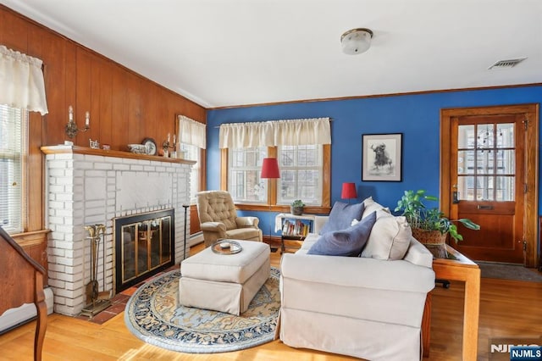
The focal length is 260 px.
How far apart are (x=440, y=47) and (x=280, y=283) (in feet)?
9.04

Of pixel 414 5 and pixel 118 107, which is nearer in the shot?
pixel 414 5

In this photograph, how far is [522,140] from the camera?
3.66 meters

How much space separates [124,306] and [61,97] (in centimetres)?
202

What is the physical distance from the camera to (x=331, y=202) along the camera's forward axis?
438 cm

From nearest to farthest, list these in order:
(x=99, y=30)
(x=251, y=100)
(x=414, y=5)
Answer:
(x=414, y=5) → (x=99, y=30) → (x=251, y=100)

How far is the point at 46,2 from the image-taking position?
2018mm

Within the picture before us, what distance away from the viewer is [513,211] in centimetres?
369

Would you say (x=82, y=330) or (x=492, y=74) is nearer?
(x=82, y=330)

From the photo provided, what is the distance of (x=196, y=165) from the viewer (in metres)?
4.82

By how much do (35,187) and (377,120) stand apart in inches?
170

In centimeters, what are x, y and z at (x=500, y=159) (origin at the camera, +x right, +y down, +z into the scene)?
(327, -29, 374)

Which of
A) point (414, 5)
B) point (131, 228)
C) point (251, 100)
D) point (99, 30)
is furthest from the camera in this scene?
point (251, 100)

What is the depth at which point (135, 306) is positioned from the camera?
2414mm

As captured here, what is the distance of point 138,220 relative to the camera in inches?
116

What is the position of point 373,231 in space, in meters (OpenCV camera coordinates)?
(0.71, 0.36, 1.83)

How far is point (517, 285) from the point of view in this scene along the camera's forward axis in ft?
9.89

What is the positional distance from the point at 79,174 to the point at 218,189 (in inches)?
109

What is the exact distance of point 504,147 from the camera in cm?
374

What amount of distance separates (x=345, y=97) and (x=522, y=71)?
2156mm

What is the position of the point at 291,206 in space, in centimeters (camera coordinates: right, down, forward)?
(34, 42, 430)

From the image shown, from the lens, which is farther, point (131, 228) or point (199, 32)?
point (131, 228)

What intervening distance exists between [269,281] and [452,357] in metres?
1.71
